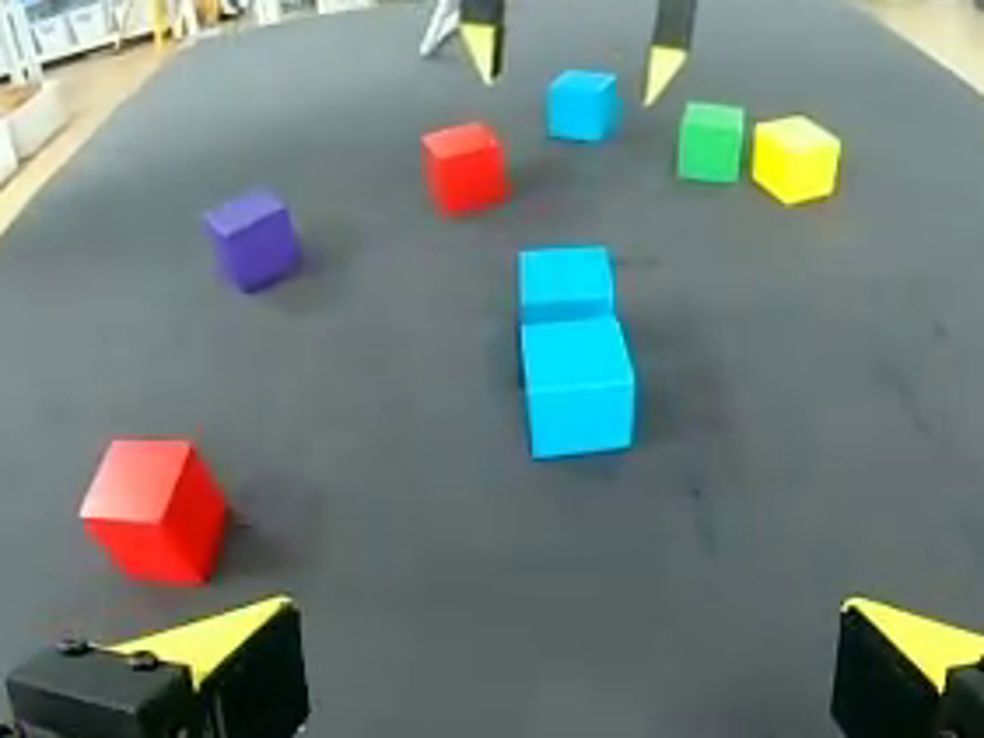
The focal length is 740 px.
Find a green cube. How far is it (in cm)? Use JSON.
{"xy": [709, 141], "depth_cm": 34.7}
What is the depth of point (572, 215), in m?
0.334
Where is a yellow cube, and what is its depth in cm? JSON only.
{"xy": [796, 152], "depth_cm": 32.7}
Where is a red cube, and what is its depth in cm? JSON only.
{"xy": [159, 501], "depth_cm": 17.0}
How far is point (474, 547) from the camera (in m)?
0.199
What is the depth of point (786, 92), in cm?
45.4
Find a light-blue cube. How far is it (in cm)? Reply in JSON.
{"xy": [579, 369], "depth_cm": 21.3}
